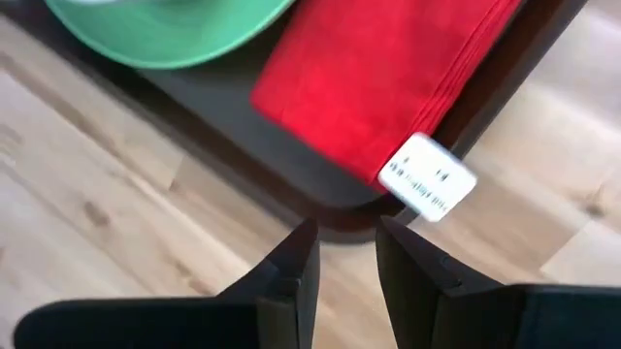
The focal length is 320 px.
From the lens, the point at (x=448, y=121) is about 19 cm away.
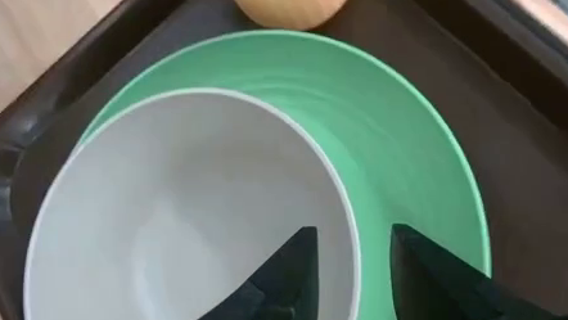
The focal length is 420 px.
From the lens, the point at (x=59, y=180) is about 22 cm away.
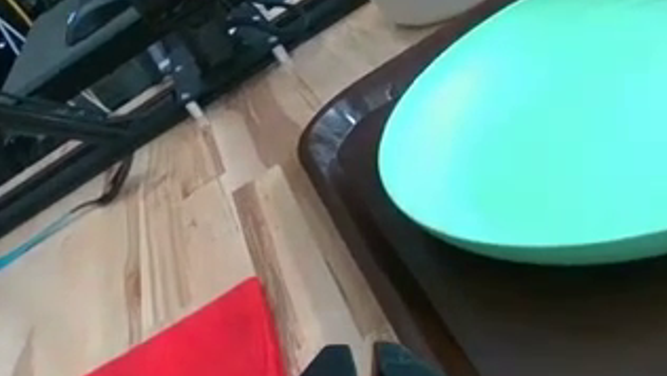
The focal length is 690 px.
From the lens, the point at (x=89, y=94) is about 104 cm away.
